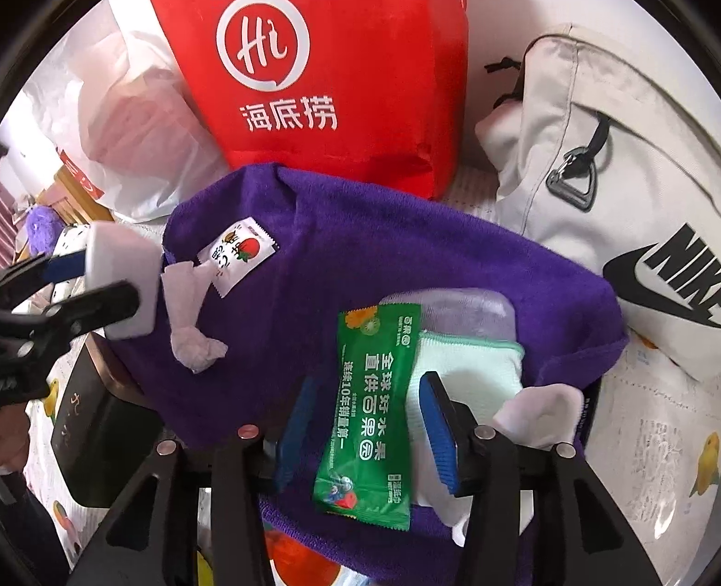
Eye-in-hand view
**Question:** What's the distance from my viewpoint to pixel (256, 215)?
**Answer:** 24.8 centimeters

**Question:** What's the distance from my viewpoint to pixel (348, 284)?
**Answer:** 19.7 centimeters

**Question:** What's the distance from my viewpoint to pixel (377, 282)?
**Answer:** 19.4 centimeters

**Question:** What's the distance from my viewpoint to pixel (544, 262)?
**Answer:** 15.4 centimeters

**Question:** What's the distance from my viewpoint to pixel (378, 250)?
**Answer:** 20.7 centimeters

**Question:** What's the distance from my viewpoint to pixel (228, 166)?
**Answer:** 29.1 centimeters

